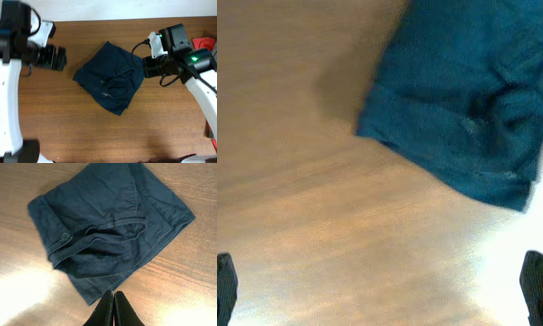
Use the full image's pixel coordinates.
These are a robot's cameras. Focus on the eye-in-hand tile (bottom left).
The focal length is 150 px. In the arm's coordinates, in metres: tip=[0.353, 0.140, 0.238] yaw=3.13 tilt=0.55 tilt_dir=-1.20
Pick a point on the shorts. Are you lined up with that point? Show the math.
Shorts: pixel (105, 231)
Spot straight below the gripper: (138, 268)
Gap right in the picture ≈ -0.074 m
Gap up in the picture ≈ 0.084 m
Picture right, in the arm's axes = (cos(yaw), sin(yaw)) = (cos(3.13), sin(3.13)) = (-1.000, 0.012)
Picture up, in the arm's axes = (-sin(yaw), cos(yaw)) = (-0.012, -1.000)
Move = gap right × picture right + gap up × picture up = -0.074 × (-1.000, 0.012) + 0.084 × (-0.012, -1.000) = (0.073, -0.085) m
Target = tip + move = (0.353, 0.140) + (0.073, -0.085) = (0.426, 0.055) m
Distance to move = √(0.073² + (-0.085)²) = 0.112 m
Lined up (within 0.02 m)? 0.112 ≥ 0.02, so no
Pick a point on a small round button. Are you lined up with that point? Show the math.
Small round button: pixel (64, 236)
Spot straight below the gripper: (138, 268)
Gap right in the picture ≈ -0.161 m
Gap up in the picture ≈ 0.068 m
Picture right, in the arm's axes = (cos(yaw), sin(yaw)) = (cos(3.13), sin(3.13)) = (-1.000, 0.012)
Picture up, in the arm's axes = (-sin(yaw), cos(yaw)) = (-0.012, -1.000)
Move = gap right × picture right + gap up × picture up = -0.161 × (-1.000, 0.012) + 0.068 × (-0.012, -1.000) = (0.160, -0.070) m
Target = tip + move = (0.353, 0.140) + (0.160, -0.070) = (0.513, 0.070) m
Distance to move = √(0.160² + (-0.070)²) = 0.175 m
Lined up (within 0.02 m)? 0.175 ≥ 0.02, so no
